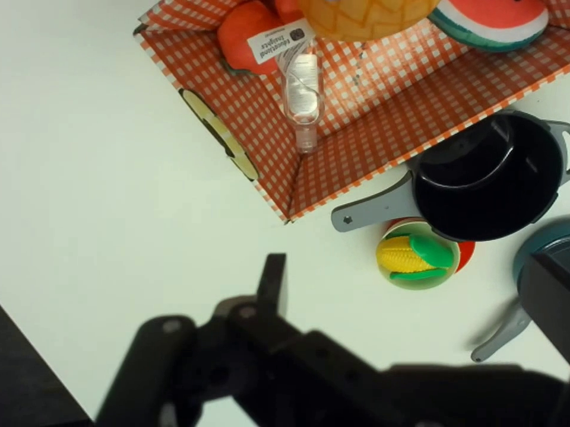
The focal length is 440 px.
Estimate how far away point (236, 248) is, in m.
0.497
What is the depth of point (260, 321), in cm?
11.2
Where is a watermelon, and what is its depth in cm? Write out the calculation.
Pixel: (496, 25)
Edges: (437, 26), (545, 26)
Apparent size = 545 - 437 = 108 px
Real size ≈ 7.2 cm
Depth = focal length × real size / apparent size = 440 × 7.2 / 108 = 29.3 cm
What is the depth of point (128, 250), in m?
0.508
